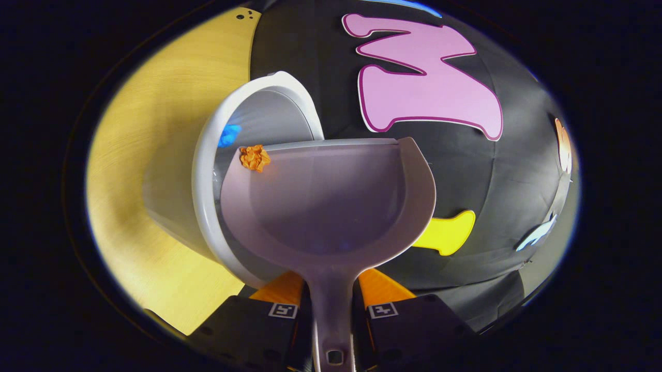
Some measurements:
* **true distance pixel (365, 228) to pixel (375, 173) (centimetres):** 6.4
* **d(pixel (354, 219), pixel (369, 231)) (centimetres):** 1.9
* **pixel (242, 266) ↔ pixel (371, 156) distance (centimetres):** 16.6
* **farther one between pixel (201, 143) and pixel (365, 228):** pixel (365, 228)
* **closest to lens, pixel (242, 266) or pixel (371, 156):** pixel (242, 266)
